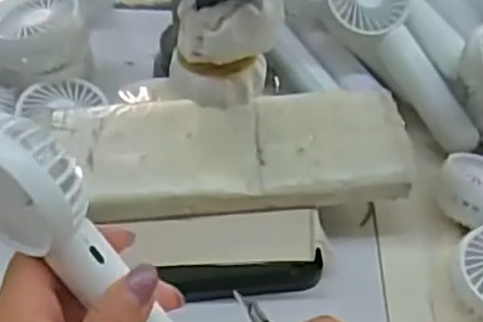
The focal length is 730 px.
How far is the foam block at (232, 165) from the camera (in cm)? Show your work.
Opposite edges: (79, 165), (409, 142)
True size: about 19.1 cm
Size in the image = sqrt((409 - 79)^2 + (165 - 142)^2) = 331 px
Depth = focal length * true size / size in the image = 730 * 19.1 / 331 = 42.1 cm
